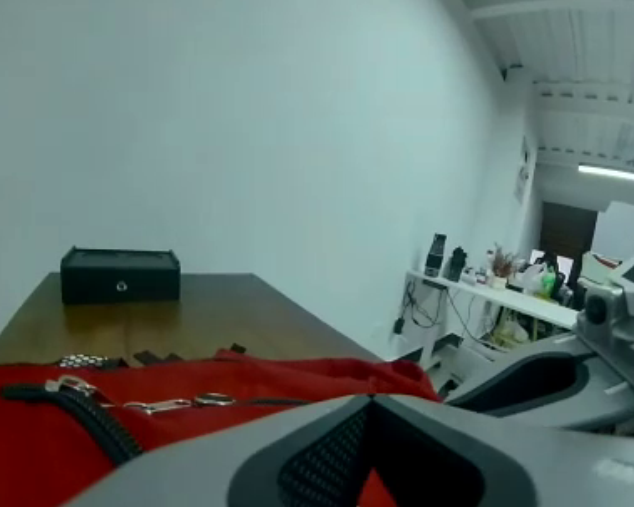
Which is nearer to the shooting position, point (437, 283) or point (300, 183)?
point (300, 183)

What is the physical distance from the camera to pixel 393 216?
1.260 metres

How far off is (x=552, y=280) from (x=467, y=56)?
2049mm

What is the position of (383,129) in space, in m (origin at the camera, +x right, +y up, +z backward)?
(0.291, 0.576, -1.080)

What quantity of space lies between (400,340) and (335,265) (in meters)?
0.871

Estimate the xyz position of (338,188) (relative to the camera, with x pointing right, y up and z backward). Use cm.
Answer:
(8.4, 26.5, -100.8)

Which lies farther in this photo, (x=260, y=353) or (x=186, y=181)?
(x=186, y=181)

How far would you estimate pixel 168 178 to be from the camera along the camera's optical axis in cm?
65.2

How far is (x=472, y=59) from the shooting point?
142.7 centimetres

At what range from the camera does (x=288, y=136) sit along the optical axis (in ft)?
2.726

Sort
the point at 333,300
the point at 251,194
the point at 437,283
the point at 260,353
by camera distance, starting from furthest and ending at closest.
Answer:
the point at 437,283 → the point at 333,300 → the point at 251,194 → the point at 260,353

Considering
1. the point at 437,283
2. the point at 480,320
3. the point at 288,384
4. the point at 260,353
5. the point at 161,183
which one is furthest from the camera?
the point at 480,320

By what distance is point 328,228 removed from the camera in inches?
40.25

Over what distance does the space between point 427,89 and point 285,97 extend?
91.0cm

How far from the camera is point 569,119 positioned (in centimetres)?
206.4

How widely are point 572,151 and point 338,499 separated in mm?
5113

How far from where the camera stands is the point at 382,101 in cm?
103.3

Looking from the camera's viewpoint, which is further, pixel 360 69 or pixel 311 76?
pixel 360 69

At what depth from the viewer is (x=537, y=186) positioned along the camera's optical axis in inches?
134.22

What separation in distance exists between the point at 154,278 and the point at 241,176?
0.412 m

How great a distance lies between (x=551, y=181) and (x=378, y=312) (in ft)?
14.966

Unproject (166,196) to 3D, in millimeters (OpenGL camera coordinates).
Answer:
(-415, 159, -660)

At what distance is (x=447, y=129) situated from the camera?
55.04 inches
